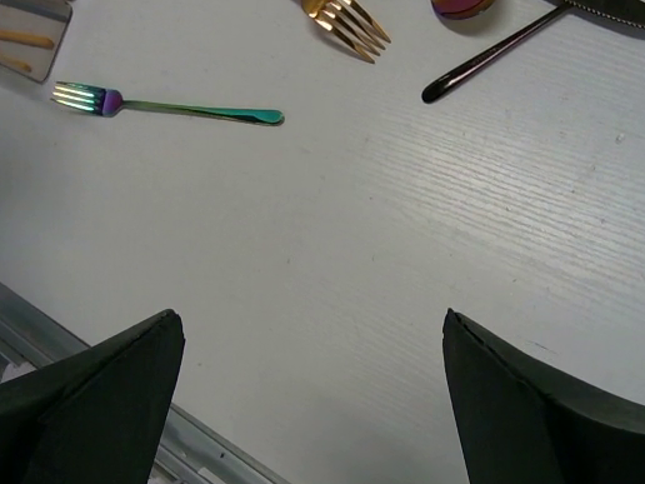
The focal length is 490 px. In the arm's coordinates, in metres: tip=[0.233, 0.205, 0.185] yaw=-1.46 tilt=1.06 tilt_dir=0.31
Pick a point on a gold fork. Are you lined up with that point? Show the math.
Gold fork: at (328, 4)
Going straight down, the gripper lands at: (415, 329)
Offset right in the picture ≈ -0.050 m
Offset up in the picture ≈ 0.218 m
Picture right, in the arm's axes = (cos(yaw), sin(yaw)) = (cos(-1.46), sin(-1.46)) = (0.111, -0.994)
Picture up, in the arm's axes = (-sin(yaw), cos(yaw)) = (0.994, 0.111)
Move = offset right × picture right + offset up × picture up = -0.050 × (0.111, -0.994) + 0.218 × (0.994, 0.111) = (0.211, 0.074) m
Target = tip + move = (0.233, 0.205) + (0.211, 0.074) = (0.444, 0.279) m
Distance to move = √(0.211² + 0.074²) = 0.224 m
Lined up (within 0.02 m)? 0.224 ≥ 0.02, so no
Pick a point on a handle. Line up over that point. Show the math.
Handle: at (259, 116)
Going straight down, the gripper lands at: (415, 329)
Offset right in the picture ≈ -0.111 m
Offset up in the picture ≈ 0.154 m
Picture right, in the arm's axes = (cos(yaw), sin(yaw)) = (cos(-1.46), sin(-1.46)) = (0.111, -0.994)
Picture up, in the arm's axes = (-sin(yaw), cos(yaw)) = (0.994, 0.111)
Move = offset right × picture right + offset up × picture up = -0.111 × (0.111, -0.994) + 0.154 × (0.994, 0.111) = (0.141, 0.127) m
Target = tip + move = (0.233, 0.205) + (0.141, 0.127) = (0.374, 0.332) m
Distance to move = √(0.141² + 0.127²) = 0.190 m
Lined up already (within 0.02 m)? 0.190 ≥ 0.02, so no
